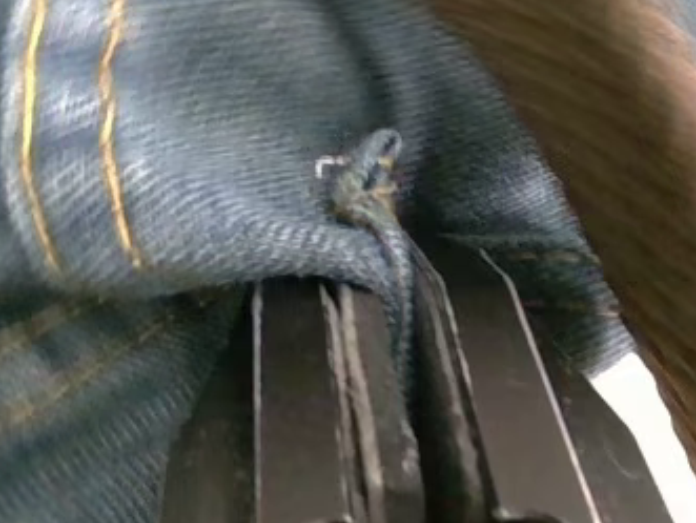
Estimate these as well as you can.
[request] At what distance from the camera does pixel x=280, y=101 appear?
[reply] Approx. 8.2 centimeters
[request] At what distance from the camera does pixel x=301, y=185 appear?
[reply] Approx. 8.1 centimeters
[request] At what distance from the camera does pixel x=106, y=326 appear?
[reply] Approx. 8.4 centimeters
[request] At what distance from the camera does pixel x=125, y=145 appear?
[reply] Approx. 7.3 centimeters
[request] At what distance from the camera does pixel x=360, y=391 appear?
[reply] Approx. 6.8 centimeters
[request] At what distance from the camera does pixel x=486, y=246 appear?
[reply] Approx. 9.0 centimeters
